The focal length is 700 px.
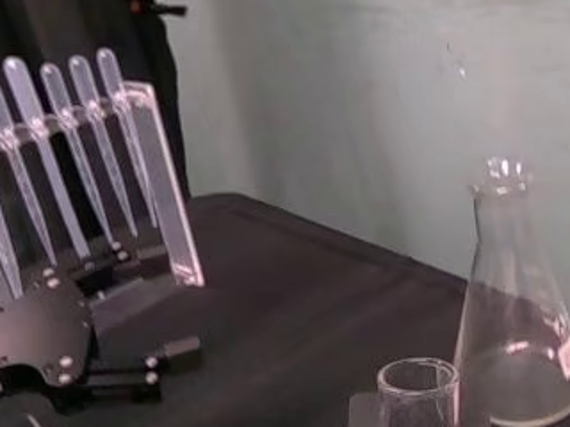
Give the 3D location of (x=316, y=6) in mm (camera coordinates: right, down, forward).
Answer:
(48, -316, 1051)

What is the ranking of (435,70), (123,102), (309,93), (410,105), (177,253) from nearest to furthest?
1. (123,102)
2. (177,253)
3. (435,70)
4. (410,105)
5. (309,93)

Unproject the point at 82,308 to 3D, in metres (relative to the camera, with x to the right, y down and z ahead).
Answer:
(-0.111, 0.052, 0.412)

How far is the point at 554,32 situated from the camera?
28.24 inches

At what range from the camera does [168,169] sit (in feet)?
2.084

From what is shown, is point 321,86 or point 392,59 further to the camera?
point 321,86

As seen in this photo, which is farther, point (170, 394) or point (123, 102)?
point (123, 102)

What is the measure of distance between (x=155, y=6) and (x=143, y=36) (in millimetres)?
65

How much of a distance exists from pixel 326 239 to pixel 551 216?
31.1 cm

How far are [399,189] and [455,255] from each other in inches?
5.18

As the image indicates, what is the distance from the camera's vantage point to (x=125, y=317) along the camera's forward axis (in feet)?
2.120

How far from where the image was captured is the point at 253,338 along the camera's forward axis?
1.878 feet

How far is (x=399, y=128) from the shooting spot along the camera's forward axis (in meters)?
1.004

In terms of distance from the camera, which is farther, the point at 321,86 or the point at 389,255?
the point at 321,86

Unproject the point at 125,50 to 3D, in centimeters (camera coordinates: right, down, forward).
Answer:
(-21.3, -22.2, 96.9)

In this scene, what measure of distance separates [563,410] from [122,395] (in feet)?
0.829

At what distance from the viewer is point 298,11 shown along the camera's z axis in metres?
1.095

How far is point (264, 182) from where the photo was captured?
4.666 feet

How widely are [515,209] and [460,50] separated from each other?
1.686 ft

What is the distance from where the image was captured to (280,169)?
4.416ft

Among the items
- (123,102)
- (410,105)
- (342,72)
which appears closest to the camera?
(123,102)

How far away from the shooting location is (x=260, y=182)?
143.7cm

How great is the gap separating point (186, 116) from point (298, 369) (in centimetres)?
115.4
